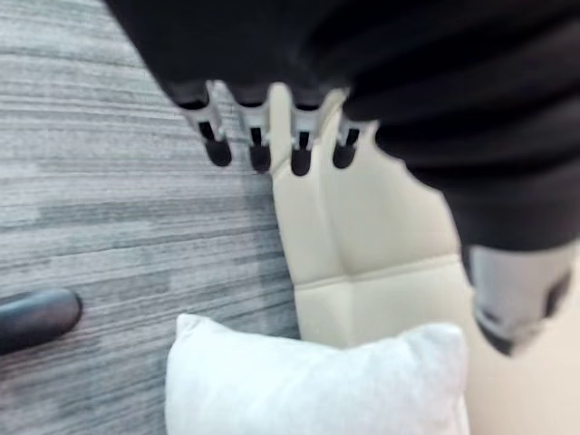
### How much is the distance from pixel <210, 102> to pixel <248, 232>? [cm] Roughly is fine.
Just about 41 cm.

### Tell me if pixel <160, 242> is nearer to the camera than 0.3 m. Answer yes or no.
no

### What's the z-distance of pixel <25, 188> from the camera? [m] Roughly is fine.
That's 0.38 m.

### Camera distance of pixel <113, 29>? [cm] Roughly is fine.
Roughly 48 cm from the viewpoint.

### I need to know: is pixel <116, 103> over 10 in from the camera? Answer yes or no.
yes

